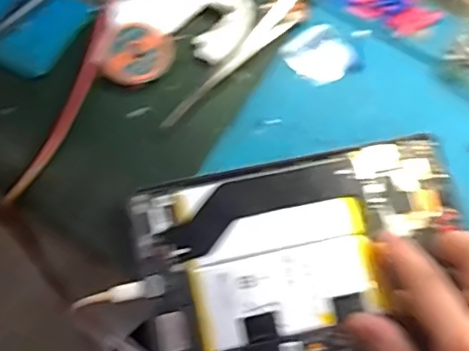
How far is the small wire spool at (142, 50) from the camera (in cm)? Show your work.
Opposite edges: (102, 56), (175, 56)
Actual size ≈ 5.1 cm
Size in the image = 175 - 102 = 73 px
Focal length ≈ 590 px
Distance = focal length * actual size / size in the image = 590 * 5.1 / 73 = 41.2 cm
